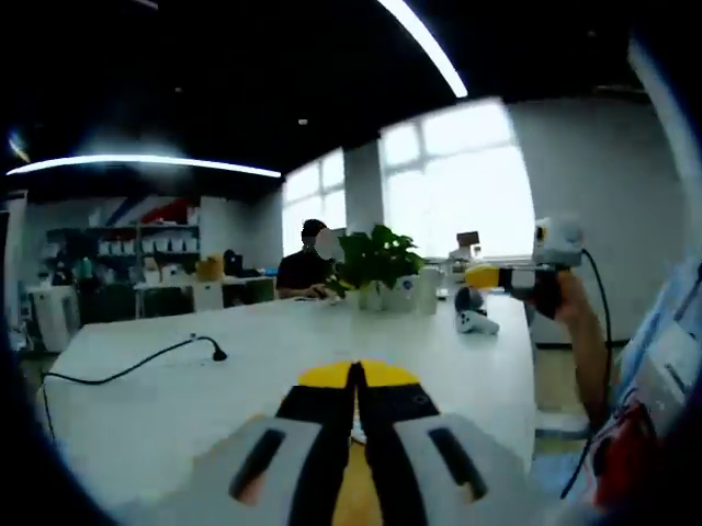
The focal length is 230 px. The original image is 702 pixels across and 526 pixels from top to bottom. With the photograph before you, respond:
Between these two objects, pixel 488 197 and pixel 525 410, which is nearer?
pixel 525 410

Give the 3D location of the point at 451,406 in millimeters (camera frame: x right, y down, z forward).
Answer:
(140, 216, 270)

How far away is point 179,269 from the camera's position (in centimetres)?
235.4

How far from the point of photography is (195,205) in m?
3.973

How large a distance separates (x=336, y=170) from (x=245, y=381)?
3471mm

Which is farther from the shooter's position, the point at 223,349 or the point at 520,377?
the point at 223,349

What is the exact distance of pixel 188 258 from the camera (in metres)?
3.787

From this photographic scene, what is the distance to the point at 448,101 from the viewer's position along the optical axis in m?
2.164

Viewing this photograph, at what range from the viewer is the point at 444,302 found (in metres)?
0.985

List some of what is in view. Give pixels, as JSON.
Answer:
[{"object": "black cable", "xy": [132, 367]}]

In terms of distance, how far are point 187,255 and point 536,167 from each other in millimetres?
5792

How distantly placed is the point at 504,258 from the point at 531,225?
458mm

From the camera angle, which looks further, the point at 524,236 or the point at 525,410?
the point at 524,236

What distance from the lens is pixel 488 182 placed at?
205.1 centimetres

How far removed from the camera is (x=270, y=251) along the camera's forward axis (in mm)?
4641

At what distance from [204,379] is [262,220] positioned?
5002 mm

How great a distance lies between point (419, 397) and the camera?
0.076m

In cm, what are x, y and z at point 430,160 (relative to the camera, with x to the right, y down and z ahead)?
(87.0, -119.6, 245.6)
